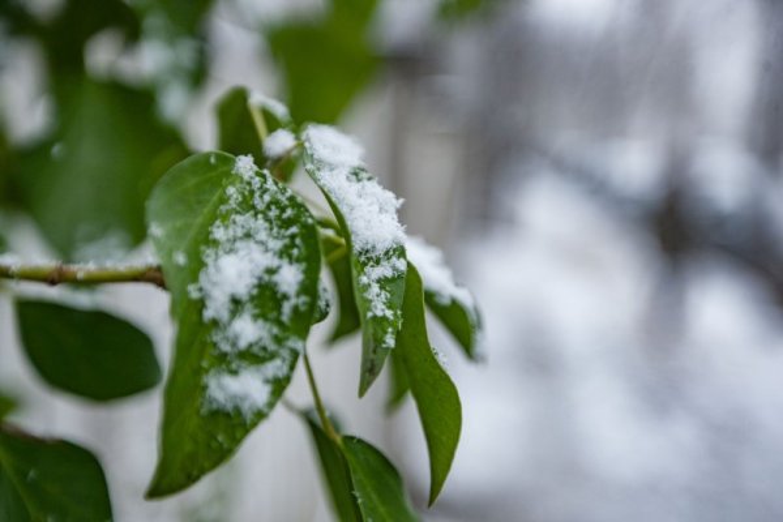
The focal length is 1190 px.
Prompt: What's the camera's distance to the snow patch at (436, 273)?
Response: 258 mm

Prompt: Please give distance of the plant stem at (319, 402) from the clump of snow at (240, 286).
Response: 50 mm

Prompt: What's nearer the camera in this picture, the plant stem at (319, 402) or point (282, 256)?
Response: point (282, 256)

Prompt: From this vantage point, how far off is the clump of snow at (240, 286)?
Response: 194 mm

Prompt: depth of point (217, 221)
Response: 202 mm

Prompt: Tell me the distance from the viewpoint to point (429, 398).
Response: 212 mm

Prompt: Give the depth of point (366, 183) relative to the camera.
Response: 211 mm

